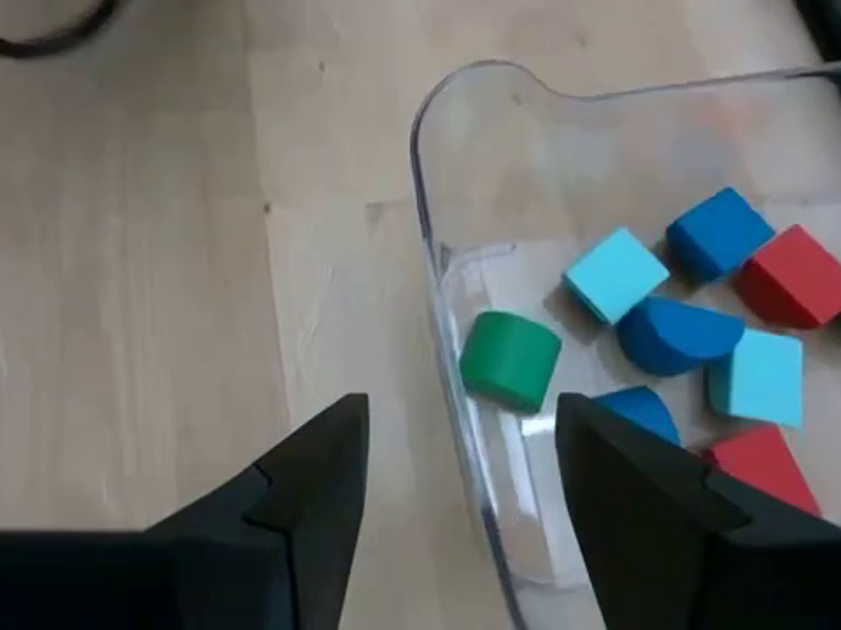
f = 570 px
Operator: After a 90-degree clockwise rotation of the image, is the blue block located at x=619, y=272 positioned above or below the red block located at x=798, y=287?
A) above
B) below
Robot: A
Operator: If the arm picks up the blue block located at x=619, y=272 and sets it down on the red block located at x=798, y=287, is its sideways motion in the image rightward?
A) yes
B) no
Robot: A
